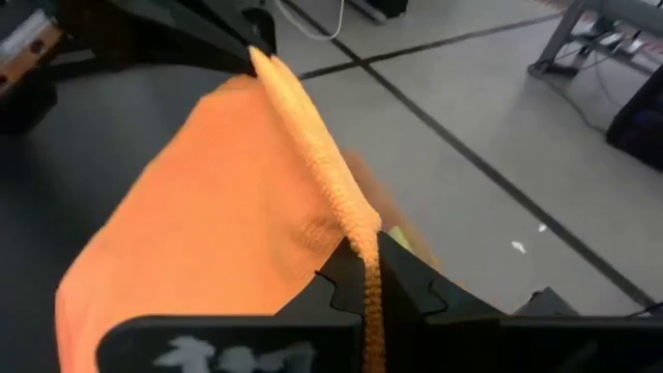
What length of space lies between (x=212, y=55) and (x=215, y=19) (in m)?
0.016

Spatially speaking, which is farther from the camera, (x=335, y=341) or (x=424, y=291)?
(x=424, y=291)

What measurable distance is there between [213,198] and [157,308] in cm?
5.7

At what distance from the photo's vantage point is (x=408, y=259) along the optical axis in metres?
0.083

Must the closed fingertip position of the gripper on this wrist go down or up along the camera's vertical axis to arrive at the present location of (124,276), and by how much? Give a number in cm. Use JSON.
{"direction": "down", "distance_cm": 2.5}

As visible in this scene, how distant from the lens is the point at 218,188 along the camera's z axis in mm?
167

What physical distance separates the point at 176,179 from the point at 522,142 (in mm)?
1130

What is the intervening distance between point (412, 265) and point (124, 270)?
0.502ft

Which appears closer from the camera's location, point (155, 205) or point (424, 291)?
point (424, 291)

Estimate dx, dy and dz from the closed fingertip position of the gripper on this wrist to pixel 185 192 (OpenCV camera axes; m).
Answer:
(-0.086, -0.016, 0.062)

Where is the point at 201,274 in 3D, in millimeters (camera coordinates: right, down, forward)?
(-62, 41, 158)

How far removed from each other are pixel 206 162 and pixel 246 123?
0.029 metres

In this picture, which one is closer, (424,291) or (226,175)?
(424,291)

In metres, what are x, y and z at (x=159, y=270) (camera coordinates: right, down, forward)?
(-0.085, 0.041, 0.163)

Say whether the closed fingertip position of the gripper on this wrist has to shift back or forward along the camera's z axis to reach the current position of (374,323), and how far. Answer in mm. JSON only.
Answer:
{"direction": "back", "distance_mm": 22}

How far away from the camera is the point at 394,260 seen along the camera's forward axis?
0.269ft

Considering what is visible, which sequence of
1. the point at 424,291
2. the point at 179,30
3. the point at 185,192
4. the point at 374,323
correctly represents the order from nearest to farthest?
the point at 424,291 → the point at 374,323 → the point at 179,30 → the point at 185,192

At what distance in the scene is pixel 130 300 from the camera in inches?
6.33

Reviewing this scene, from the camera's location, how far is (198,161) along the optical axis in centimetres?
17.2

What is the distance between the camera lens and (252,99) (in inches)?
6.45

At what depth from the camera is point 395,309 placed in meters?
0.074

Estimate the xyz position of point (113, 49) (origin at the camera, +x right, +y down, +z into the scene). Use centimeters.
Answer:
(-11.0, -6.9, 16.6)

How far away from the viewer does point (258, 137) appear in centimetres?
16.1

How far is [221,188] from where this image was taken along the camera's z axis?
16.6cm

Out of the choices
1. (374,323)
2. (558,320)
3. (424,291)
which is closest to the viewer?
(558,320)

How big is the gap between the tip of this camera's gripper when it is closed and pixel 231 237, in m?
0.078

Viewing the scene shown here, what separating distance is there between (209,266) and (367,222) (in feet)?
0.307
